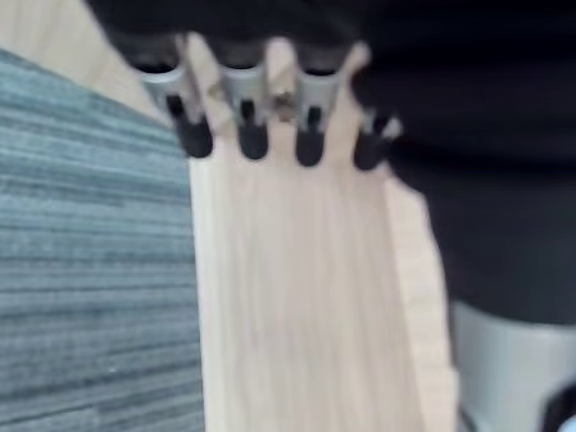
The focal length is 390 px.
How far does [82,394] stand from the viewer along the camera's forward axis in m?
0.388

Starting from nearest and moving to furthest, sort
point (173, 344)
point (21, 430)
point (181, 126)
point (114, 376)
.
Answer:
1. point (181, 126)
2. point (21, 430)
3. point (114, 376)
4. point (173, 344)

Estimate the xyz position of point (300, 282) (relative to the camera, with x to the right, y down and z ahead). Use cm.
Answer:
(1.7, 8.9, 51.8)

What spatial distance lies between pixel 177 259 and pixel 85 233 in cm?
10.6

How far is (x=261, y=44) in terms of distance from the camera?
0.259 feet

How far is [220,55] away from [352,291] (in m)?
0.514

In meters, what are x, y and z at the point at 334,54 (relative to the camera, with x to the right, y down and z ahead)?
(0.009, -0.032, 0.078)

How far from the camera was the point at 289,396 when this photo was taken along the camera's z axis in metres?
0.465

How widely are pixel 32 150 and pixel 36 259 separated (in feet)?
0.376

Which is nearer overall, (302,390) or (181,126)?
(181,126)

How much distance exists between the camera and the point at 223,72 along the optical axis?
108mm

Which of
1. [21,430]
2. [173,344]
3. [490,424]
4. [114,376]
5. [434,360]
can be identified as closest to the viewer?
[490,424]

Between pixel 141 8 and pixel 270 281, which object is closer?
pixel 141 8

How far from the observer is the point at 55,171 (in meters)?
0.429

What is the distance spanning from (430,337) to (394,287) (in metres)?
0.097

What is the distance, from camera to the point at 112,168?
18.43 inches

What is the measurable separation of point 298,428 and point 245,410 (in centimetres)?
8.1

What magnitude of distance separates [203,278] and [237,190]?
0.119 metres

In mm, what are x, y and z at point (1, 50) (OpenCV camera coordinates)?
(-296, -171, 428)

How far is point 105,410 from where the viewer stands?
39.6 centimetres

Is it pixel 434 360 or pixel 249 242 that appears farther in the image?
pixel 434 360

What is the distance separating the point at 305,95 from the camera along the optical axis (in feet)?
0.342

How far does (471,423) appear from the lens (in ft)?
0.172
